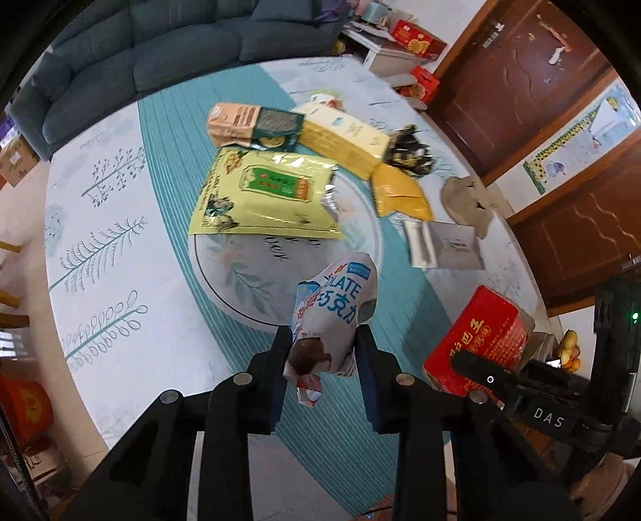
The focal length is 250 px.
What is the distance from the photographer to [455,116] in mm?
1513

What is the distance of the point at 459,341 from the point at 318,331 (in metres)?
0.152

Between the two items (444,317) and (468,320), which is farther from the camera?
(444,317)

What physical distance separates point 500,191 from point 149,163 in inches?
78.20

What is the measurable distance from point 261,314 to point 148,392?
0.438 ft

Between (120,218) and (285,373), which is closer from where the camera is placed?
(285,373)

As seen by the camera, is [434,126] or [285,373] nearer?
[285,373]

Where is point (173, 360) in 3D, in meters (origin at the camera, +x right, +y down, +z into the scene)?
(-0.128, 0.078, 0.178)

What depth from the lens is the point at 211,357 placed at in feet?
0.619

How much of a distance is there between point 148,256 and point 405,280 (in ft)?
0.871

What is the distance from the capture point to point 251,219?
0.223 meters

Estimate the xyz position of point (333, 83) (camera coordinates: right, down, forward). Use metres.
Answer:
(0.024, -0.331, 0.342)

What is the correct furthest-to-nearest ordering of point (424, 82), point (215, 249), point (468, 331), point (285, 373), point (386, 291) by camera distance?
point (424, 82)
point (386, 291)
point (215, 249)
point (468, 331)
point (285, 373)

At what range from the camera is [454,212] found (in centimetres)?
30.7

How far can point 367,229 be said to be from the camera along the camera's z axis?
0.862 ft

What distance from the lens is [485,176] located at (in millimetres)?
1443

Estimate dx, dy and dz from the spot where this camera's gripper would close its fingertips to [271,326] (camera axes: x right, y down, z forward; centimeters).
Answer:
(-4.2, 1.3, 7.9)

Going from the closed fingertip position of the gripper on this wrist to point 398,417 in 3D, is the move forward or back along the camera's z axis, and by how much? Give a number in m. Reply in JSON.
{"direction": "back", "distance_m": 0.068}

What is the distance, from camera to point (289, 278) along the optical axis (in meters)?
0.226

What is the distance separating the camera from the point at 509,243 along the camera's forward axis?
1.112 ft

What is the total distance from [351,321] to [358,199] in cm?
19.5

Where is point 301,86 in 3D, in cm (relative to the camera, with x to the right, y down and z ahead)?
(-2.9, -30.0, 31.9)

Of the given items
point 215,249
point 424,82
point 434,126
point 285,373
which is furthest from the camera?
point 434,126

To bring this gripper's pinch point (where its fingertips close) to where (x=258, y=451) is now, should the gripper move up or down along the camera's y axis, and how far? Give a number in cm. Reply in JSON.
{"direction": "down", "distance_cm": 12.5}

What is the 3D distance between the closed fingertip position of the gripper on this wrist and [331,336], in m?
0.027

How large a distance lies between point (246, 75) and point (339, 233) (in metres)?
0.330

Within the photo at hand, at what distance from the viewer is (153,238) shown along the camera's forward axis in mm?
202
